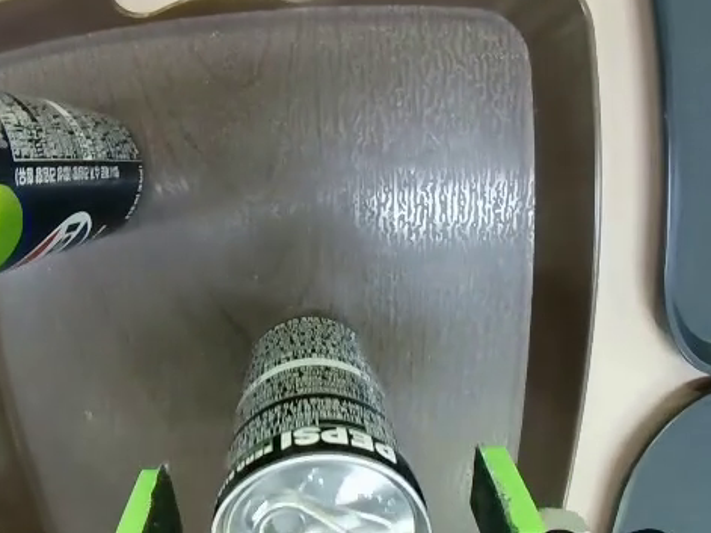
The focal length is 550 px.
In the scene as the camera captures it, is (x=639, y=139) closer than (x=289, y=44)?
No

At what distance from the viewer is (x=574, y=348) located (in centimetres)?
21.8

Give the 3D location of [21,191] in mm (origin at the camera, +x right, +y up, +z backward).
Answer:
(-75, 18, -108)

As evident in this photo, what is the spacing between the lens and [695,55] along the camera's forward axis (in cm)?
21.4

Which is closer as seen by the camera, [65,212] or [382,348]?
[65,212]

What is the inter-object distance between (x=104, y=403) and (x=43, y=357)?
3.6 cm

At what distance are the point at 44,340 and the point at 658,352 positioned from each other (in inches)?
11.56

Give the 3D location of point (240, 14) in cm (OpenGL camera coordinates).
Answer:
(-4.3, 10.0, -19.7)

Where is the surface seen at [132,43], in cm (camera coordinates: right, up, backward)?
(-8.7, 9.1, -19.5)

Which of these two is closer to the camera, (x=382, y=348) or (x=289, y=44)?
(x=289, y=44)

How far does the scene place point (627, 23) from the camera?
8.31 inches

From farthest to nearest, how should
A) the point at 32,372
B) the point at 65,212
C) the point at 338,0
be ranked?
the point at 32,372 > the point at 338,0 > the point at 65,212

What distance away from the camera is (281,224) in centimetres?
21.5

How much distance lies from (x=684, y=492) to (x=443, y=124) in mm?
254

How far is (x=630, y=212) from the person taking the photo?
229 millimetres

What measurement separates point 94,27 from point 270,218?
0.109 meters

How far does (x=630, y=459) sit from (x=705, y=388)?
0.058m

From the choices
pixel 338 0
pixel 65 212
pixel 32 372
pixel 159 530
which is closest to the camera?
pixel 159 530

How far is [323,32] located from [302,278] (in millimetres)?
99

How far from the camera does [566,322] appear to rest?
221mm

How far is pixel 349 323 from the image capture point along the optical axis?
0.226m

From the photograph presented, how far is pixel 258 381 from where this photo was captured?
0.162 metres

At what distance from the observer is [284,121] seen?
0.207 metres
